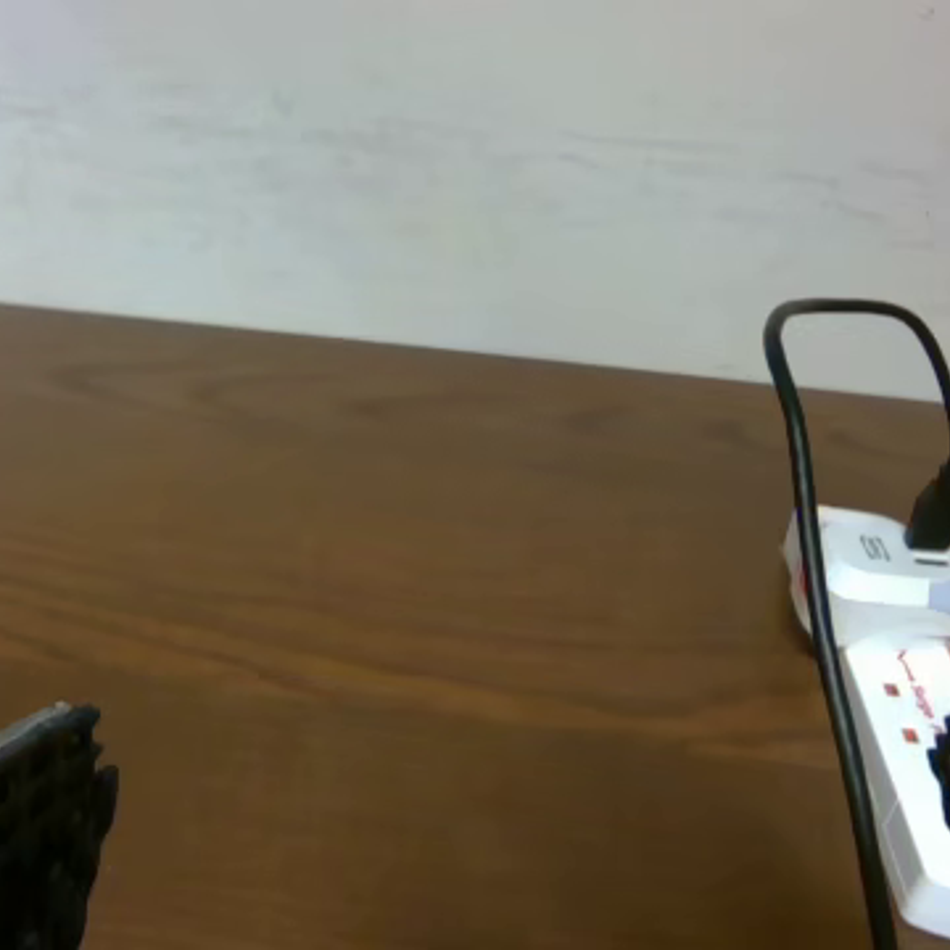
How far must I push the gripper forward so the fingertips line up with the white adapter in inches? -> 7.9 inches
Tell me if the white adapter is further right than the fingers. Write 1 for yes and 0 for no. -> 1
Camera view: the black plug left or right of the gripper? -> right
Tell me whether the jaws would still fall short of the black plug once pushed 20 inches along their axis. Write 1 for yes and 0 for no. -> 0
